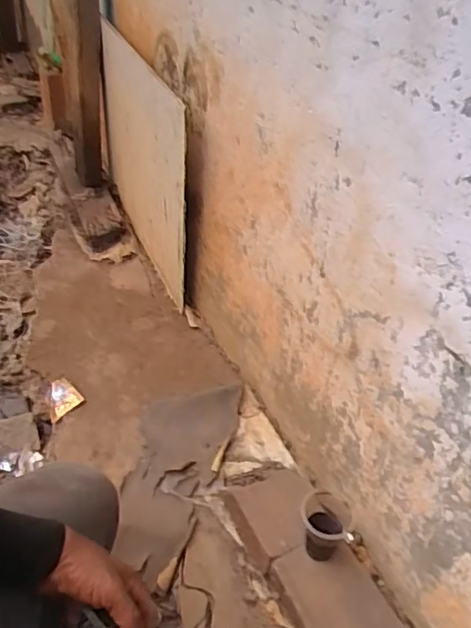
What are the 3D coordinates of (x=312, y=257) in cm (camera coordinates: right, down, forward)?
(11.1, -8.1, 79.3)

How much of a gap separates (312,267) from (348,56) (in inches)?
11.52

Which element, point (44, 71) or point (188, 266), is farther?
point (44, 71)

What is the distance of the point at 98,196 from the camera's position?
166.8 cm

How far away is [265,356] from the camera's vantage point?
102.8cm

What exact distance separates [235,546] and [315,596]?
0.157 m

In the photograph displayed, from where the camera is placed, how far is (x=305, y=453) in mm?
976

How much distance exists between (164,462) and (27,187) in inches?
50.45

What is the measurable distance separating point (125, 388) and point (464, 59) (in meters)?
0.872

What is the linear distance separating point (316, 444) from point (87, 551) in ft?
1.537

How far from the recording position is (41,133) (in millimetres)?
2088

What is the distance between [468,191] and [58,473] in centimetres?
54.4

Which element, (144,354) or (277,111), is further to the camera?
(144,354)

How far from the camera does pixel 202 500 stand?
953 millimetres

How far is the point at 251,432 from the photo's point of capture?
3.428ft

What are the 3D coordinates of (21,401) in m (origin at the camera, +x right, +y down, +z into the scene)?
(-0.448, 0.182, 1.172)

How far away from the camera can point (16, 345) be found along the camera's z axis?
131.9cm

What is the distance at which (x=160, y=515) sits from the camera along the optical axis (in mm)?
931

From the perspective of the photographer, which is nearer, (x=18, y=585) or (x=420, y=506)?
(x=18, y=585)

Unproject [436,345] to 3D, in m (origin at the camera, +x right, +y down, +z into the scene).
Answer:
(0.219, 0.034, 0.607)

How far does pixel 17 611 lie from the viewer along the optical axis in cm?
53.2

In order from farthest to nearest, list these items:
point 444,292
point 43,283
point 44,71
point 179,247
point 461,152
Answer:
point 44,71 > point 43,283 > point 179,247 > point 444,292 > point 461,152

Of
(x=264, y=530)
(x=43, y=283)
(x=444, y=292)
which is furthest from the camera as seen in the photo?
(x=43, y=283)
